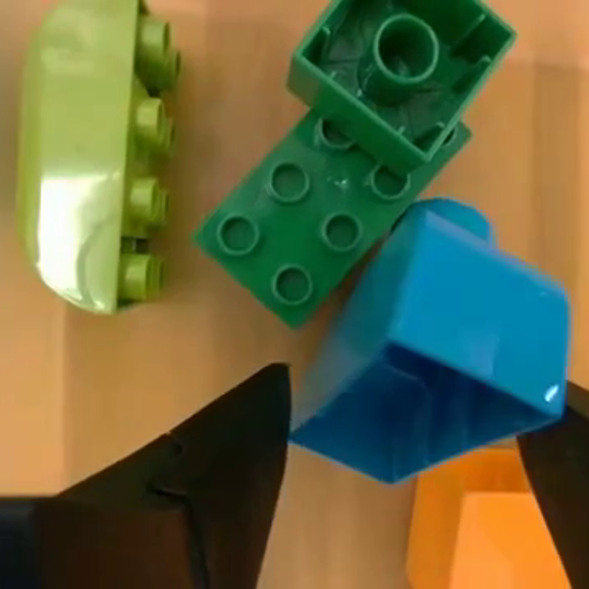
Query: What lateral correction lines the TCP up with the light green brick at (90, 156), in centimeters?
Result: Roughly 6.3 centimeters left.
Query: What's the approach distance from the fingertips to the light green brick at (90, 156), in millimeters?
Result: Still 10 millimeters.
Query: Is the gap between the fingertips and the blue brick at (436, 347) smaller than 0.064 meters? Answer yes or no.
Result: Yes.
